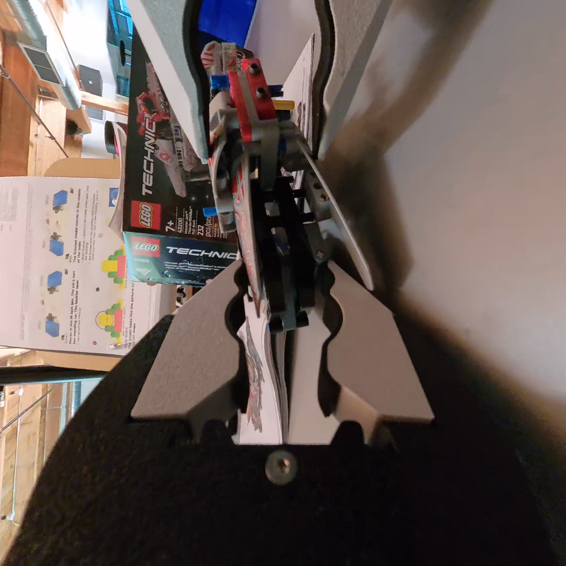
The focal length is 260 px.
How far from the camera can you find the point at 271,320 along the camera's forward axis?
135mm

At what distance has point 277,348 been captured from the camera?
19.5 centimetres

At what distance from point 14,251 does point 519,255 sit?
0.632 m

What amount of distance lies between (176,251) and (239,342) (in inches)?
10.89

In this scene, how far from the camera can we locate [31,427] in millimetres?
4734

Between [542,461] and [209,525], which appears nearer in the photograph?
[209,525]

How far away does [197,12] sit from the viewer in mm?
83

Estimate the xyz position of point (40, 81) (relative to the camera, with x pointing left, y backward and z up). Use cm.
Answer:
(434.4, -475.0, 359.0)

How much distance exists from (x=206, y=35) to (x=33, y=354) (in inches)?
215.51

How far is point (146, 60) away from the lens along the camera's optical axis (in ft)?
1.003

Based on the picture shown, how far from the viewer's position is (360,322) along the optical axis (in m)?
0.091

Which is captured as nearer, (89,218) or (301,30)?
(301,30)

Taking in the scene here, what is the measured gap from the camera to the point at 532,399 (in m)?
0.065

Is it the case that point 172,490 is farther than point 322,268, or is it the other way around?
point 322,268

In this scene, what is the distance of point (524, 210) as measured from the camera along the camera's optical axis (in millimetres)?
70

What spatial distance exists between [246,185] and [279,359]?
130 mm

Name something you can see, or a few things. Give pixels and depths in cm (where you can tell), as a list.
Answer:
- thin grey panel (339, 221): 11.6 cm
- open white booklet (262, 381)
- grey table (475, 181): 8.2 cm

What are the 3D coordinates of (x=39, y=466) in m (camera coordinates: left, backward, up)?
(4.607, -4.802, -3.491)
